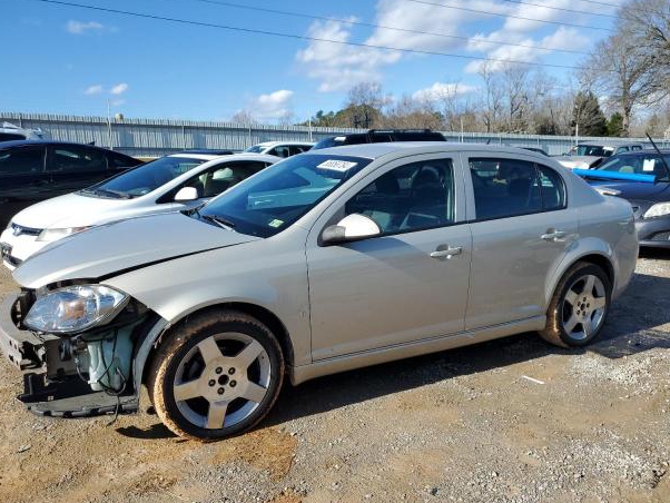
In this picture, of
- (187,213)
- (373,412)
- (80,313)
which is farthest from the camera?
(187,213)

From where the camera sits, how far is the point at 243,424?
3227 millimetres

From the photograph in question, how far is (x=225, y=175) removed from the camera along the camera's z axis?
702 cm

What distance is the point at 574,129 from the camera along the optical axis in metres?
62.2

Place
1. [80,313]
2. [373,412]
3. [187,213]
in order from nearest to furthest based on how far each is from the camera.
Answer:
[80,313] < [373,412] < [187,213]

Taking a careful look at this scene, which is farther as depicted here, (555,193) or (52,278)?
(555,193)

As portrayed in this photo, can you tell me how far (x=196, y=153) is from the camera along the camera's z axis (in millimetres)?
8075

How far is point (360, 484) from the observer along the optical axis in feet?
9.24

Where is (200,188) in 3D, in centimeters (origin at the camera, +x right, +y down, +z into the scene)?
(-161, -76, 677)

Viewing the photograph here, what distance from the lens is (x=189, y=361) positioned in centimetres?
309

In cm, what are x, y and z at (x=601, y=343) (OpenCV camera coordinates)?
(227, 78, 482)

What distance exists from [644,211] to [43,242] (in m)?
7.66

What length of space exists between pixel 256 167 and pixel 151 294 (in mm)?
4616

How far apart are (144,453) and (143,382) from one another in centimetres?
38

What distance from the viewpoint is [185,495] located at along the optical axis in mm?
2711

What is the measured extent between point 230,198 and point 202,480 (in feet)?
6.73

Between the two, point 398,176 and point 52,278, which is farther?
point 398,176

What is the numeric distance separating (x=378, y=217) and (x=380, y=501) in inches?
68.3

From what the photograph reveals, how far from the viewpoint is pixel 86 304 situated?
9.49 ft

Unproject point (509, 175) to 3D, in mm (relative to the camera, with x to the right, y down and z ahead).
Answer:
(1316, -577, 4270)

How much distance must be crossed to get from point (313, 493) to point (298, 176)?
2179 millimetres

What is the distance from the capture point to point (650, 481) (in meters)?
2.89
